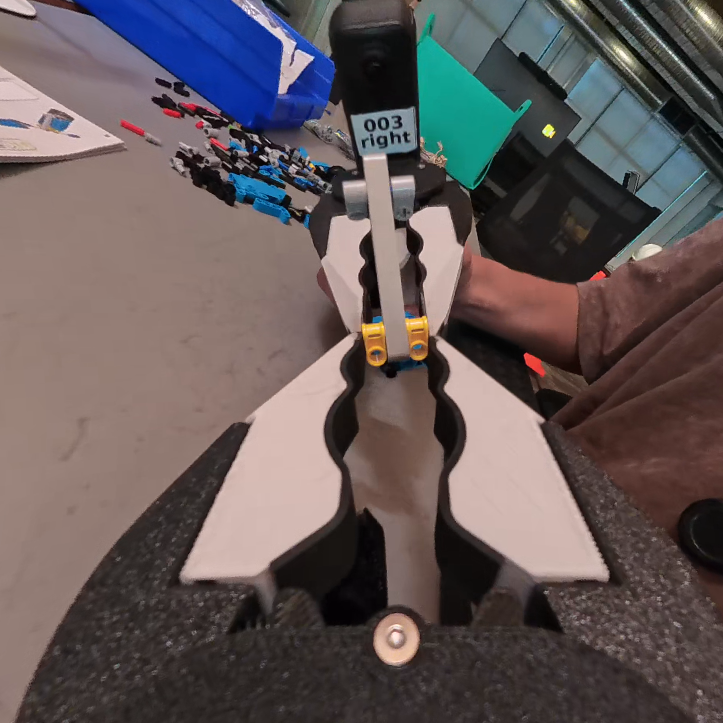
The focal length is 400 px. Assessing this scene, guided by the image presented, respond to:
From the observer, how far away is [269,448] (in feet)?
0.288

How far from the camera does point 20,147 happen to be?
257mm

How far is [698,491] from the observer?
0.611 ft

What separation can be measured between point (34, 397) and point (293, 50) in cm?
59.9

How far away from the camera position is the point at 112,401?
0.584 ft

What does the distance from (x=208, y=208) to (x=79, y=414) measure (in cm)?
21.6

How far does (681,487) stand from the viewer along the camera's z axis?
0.641 feet

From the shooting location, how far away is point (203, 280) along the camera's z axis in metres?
0.268

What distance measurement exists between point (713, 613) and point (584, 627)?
0.77 inches

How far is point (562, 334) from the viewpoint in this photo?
0.366 metres

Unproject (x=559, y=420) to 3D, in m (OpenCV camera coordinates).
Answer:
(0.176, 0.053, 0.334)

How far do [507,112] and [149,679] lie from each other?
1.549 metres

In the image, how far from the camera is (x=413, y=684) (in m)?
0.046

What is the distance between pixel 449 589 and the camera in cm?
18.5

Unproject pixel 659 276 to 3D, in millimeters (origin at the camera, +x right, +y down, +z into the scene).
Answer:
(262, -73, 328)

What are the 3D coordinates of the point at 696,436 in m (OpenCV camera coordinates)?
(0.191, 0.043, 0.207)

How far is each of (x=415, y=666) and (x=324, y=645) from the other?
1.2 centimetres

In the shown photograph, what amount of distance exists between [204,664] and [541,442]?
0.231 feet
